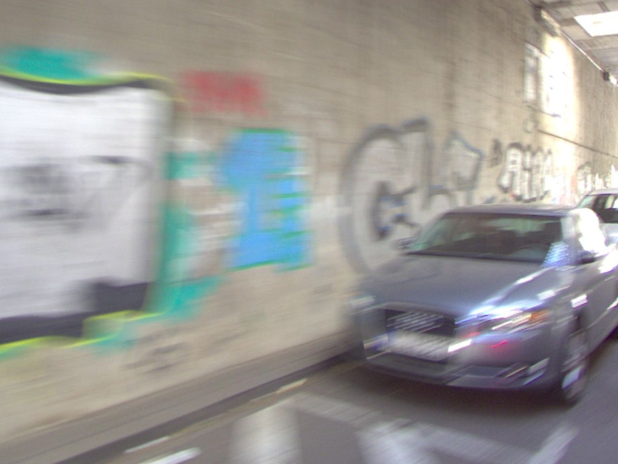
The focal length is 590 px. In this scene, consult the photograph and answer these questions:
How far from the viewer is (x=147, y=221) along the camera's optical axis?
159 inches

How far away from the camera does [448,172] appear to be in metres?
8.45

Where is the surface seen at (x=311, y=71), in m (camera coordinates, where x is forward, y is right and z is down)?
(5.62, 0.02, -1.49)

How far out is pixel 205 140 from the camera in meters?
4.47

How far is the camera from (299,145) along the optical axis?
217 inches

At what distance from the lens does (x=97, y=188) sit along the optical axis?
3.70 metres

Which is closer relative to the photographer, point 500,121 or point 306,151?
point 306,151

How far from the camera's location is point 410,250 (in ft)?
18.7

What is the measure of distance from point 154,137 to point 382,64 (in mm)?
3517

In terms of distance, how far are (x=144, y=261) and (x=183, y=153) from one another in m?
0.82

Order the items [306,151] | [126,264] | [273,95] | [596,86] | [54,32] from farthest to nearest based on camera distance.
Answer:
[596,86] → [306,151] → [273,95] → [126,264] → [54,32]

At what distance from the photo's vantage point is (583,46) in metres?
15.3

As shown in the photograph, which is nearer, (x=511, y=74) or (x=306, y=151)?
(x=306, y=151)

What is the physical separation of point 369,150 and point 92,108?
3.61 metres

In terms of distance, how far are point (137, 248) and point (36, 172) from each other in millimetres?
915

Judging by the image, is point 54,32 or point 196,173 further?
point 196,173

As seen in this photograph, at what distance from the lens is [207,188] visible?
4.53 metres

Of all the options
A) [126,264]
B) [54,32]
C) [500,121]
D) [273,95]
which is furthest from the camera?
[500,121]

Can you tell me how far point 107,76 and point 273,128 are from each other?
1796 mm

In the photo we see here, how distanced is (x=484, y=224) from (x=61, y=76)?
441 centimetres

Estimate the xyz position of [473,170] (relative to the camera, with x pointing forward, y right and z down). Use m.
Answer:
(9.21, 2.49, -0.91)

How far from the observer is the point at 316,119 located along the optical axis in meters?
5.72

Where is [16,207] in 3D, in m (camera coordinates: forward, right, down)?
(3.20, -1.67, -0.13)
